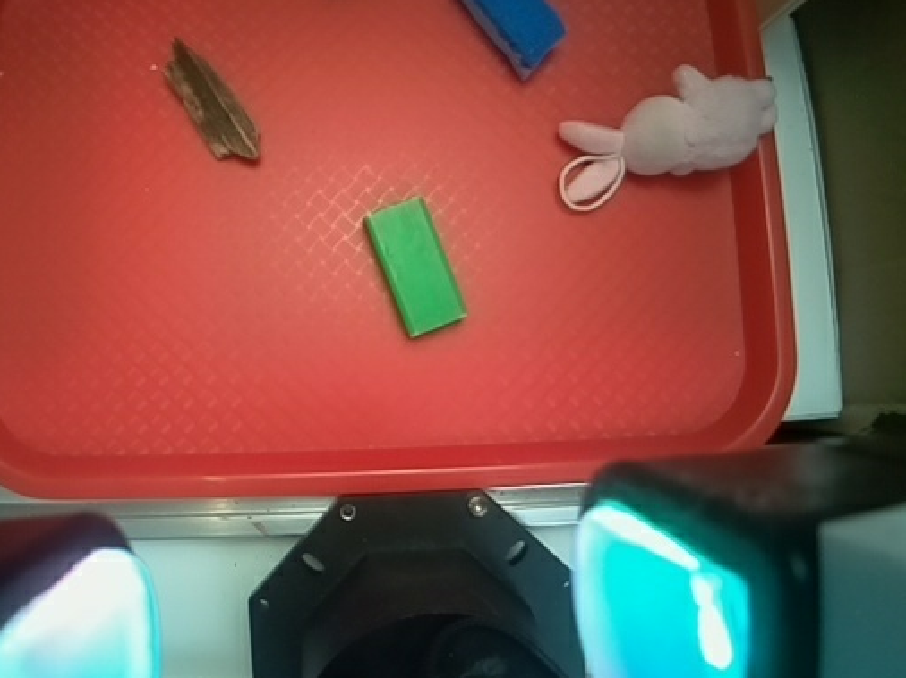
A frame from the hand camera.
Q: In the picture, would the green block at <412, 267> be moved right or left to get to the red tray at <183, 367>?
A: left
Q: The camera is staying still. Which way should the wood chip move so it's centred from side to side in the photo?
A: right
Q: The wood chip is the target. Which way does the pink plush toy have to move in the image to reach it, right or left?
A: left
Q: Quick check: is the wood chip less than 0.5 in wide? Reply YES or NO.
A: NO
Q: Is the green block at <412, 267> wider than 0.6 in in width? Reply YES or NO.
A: YES
